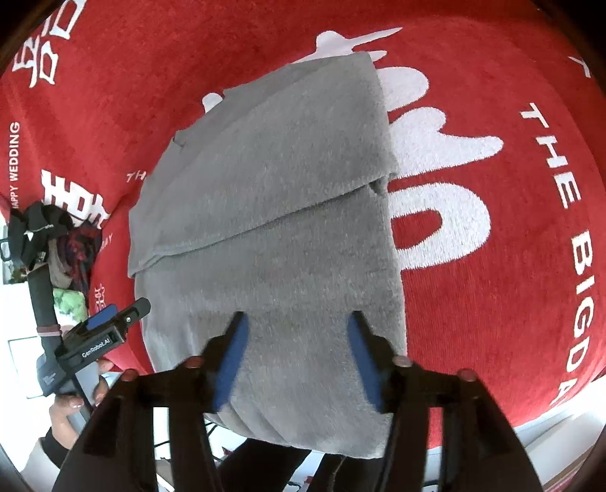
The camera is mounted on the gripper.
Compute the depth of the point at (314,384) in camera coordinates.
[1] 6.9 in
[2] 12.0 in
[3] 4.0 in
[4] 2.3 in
1
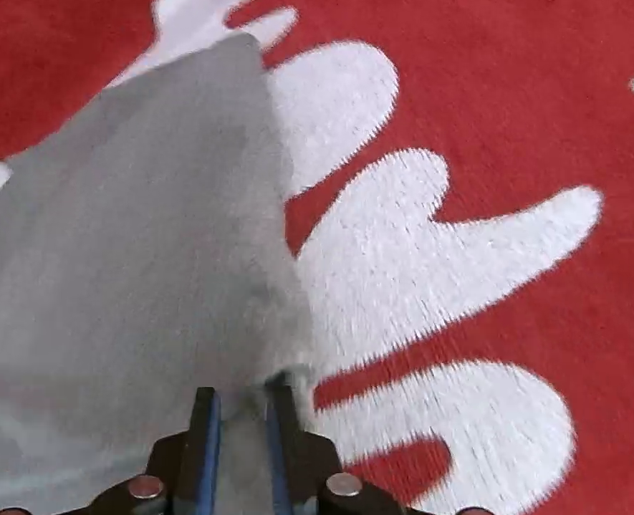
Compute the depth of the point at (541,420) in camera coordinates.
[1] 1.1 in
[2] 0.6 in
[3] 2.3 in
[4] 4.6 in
4
